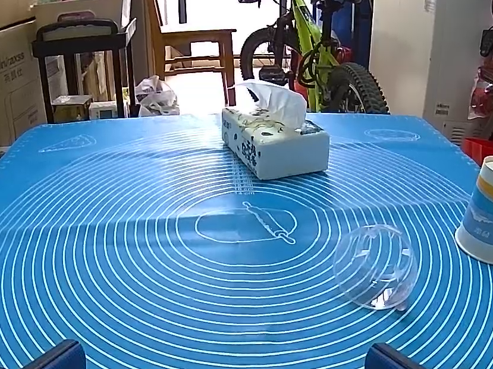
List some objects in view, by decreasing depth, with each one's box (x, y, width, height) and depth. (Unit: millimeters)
- white plastic bag: [135, 75, 45, 42]; 1710 mm
- black stool: [33, 19, 104, 105]; 801 mm
- tissue box: [222, 108, 107, 72]; 478 mm
- clear plastic cup: [334, 225, 85, 85]; 364 mm

